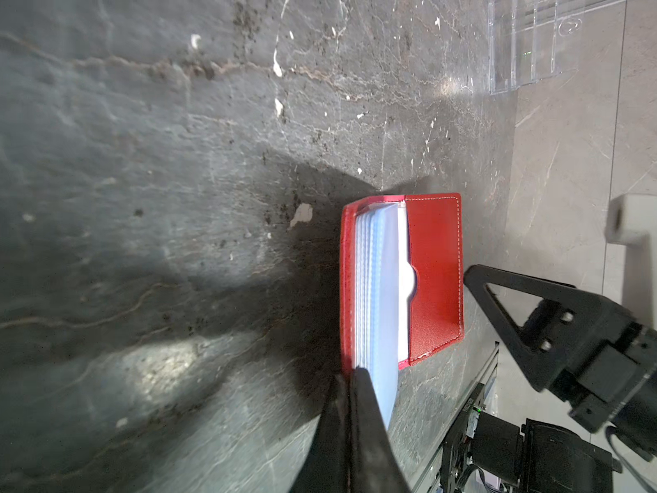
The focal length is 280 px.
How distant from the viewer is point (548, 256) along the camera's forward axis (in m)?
0.578

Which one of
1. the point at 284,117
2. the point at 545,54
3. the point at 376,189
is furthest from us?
the point at 545,54

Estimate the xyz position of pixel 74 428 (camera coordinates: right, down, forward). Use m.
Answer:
(-0.057, 0.039, 0.070)

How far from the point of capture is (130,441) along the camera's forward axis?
0.079 m

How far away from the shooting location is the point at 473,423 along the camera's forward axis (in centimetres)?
37.5

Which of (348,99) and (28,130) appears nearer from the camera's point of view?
(28,130)

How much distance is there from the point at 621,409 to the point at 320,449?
0.693ft

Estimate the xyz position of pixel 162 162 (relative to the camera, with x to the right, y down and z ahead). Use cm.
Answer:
(-4.3, -2.1, 7.6)

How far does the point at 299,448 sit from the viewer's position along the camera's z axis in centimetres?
12.9

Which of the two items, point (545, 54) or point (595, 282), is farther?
point (595, 282)

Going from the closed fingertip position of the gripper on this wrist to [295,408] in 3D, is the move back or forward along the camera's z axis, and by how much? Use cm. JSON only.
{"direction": "forward", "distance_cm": 2.8}

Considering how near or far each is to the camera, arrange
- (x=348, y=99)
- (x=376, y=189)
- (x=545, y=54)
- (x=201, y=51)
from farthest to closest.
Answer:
(x=545, y=54) > (x=376, y=189) > (x=348, y=99) > (x=201, y=51)

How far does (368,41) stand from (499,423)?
44.3 centimetres

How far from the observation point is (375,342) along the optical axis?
0.102 meters

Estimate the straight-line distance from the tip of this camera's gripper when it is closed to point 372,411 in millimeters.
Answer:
18

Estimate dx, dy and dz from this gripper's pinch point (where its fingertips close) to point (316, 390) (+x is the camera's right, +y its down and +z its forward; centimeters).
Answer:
(-1.2, 1.6, 3.8)

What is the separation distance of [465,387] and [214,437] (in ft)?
1.303

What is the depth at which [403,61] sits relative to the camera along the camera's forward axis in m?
0.167

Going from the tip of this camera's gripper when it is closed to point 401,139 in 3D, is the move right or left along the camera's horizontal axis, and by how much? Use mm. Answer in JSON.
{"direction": "right", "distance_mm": 41}

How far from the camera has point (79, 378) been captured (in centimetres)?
6.9

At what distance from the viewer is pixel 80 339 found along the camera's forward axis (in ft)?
0.225

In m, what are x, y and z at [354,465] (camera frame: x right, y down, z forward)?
(0.006, 0.047, 0.066)

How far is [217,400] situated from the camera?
0.096 metres

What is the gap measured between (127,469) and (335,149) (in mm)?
121

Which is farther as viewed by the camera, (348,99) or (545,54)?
(545,54)

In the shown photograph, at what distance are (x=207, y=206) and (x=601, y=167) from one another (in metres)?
0.764

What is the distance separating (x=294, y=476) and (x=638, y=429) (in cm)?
20.7
